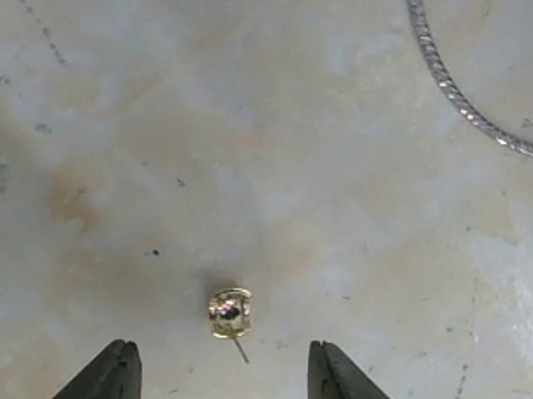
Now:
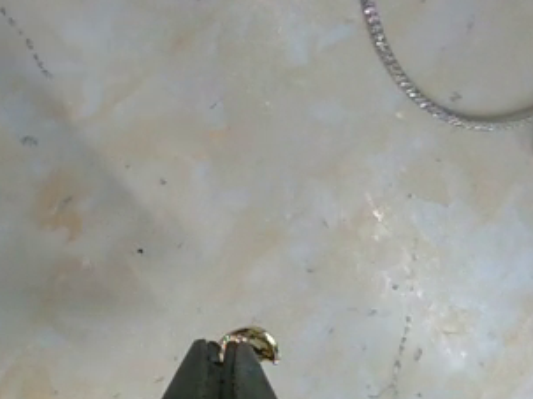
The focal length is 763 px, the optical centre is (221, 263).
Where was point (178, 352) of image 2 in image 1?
[195, 364]
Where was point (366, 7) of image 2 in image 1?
[415, 18]
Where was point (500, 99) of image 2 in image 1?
out of view
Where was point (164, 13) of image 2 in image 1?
[187, 10]
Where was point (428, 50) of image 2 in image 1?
[491, 68]
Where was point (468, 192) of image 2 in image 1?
out of view
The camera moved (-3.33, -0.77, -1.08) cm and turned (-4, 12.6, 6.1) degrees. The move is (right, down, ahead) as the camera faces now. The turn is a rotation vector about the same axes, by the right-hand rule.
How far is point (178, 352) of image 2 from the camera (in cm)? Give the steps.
In image 1: (195, 364)
Lens distortion: small
Corrected for the turn = (195, 364) rotated by (4, -12.6, -6.1) degrees = (32, 324)
Disparity in x = 32 - 178 = -146 px
Pixels from centre = 32 - 221 = -189 px
Depth = (focal length · move right - pixels from centre · move ahead) / disparity = (763 · (-3.33) - (-189) · (-1.08)) / (-146) = (-2540.79 - 204.12) / (-146) = -2744.91 / (-146) = 18.8 cm
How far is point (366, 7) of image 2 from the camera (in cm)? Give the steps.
In image 1: (415, 18)
Lens distortion: small
Corrected for the turn = (415, 18) rotated by (4, -12.6, -6.1) degrees = (217, -45)
Disparity in x = 217 - 366 = -149 px
Pixels from centre = 217 - 221 = -4 px
Depth = (focal length · move right - pixels from centre · move ahead) / disparity = (763 · (-3.33) - (-4) · (-1.08)) / (-149) = (-2540.79 - 4.32) / (-149) = -2545.11 / (-149) = 17.1 cm
